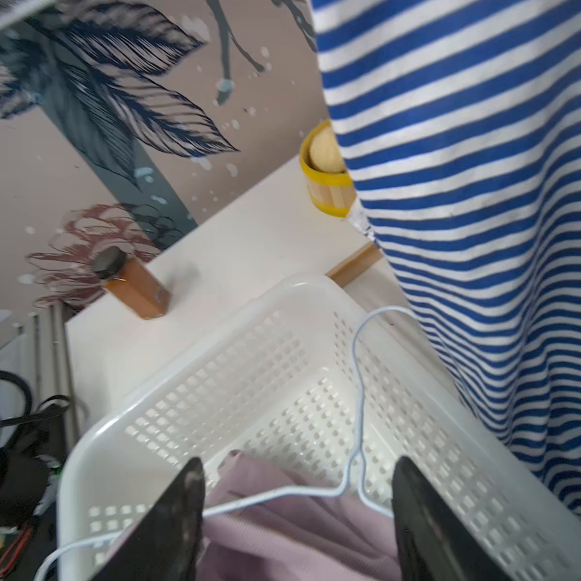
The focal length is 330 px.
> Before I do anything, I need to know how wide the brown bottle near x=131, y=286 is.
5.3 cm
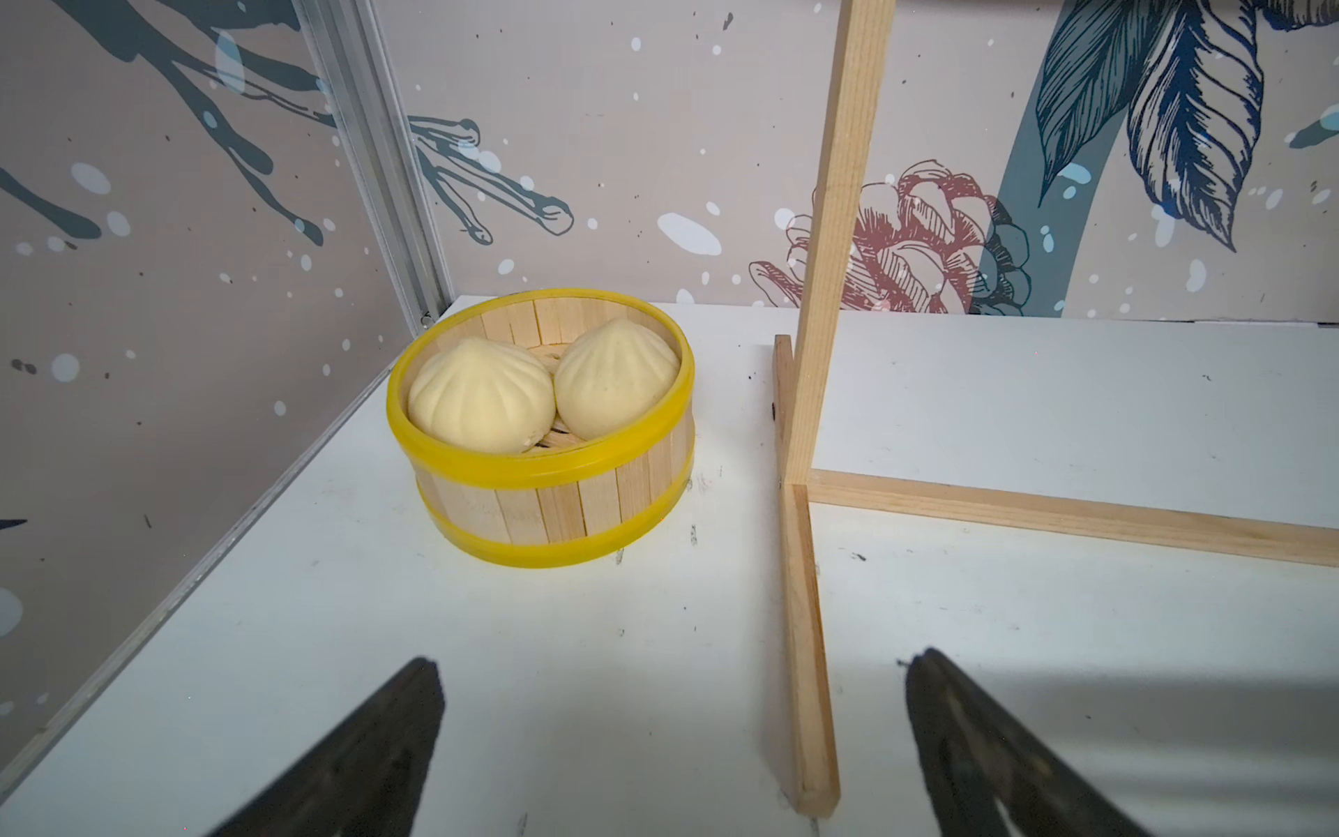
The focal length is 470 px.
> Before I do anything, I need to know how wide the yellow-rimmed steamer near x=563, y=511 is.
13.8 cm
